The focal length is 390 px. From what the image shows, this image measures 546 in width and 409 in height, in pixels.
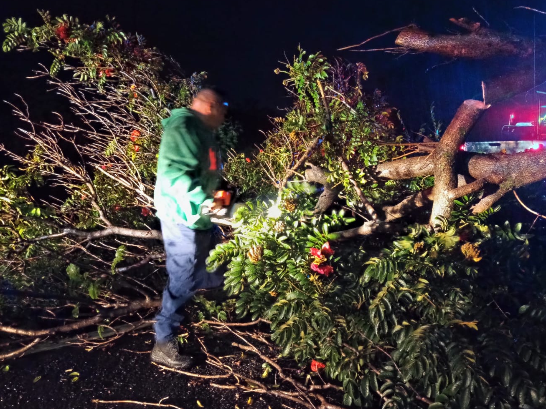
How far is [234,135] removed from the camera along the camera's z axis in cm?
557

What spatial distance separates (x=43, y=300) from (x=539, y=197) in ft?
16.2

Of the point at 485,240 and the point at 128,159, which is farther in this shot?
the point at 128,159

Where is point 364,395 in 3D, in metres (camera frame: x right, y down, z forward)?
(0.53, 1.10, 2.21)

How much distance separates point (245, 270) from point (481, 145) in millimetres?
4953

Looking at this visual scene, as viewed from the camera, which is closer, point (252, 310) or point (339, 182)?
point (252, 310)

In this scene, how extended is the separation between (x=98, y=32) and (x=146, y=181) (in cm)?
143

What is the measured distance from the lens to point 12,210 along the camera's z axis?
3.51 meters

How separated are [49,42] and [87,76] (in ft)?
1.61

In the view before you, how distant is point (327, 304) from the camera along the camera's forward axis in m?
2.32

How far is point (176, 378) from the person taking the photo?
278cm

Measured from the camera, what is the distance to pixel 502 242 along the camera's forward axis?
2837mm

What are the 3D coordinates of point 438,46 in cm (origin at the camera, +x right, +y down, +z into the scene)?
(116, -112, 269)

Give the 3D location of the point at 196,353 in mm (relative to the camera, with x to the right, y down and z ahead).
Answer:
(-586, 1149, 3027)

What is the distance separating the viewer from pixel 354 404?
7.76 ft

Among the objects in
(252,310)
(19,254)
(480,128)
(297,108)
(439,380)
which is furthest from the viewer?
(480,128)

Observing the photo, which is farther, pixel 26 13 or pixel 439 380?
pixel 26 13

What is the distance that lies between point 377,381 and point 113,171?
10.3 ft

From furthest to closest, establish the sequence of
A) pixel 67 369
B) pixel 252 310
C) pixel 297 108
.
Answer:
pixel 297 108
pixel 67 369
pixel 252 310

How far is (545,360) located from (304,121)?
7.53ft

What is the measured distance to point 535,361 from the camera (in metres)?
2.01

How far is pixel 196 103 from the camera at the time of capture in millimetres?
2494

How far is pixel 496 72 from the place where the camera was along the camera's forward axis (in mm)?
2966
